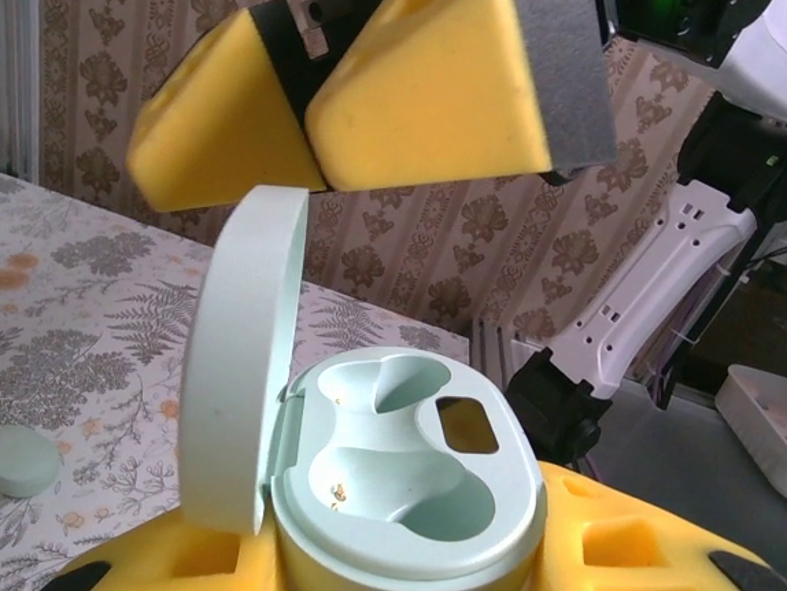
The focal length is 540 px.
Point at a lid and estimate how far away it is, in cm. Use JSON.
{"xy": [237, 354], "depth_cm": 6.1}
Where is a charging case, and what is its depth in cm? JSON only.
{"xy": [439, 512], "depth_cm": 7.7}
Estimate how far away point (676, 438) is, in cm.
73.9
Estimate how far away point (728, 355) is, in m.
1.020
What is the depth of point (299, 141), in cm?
16.8
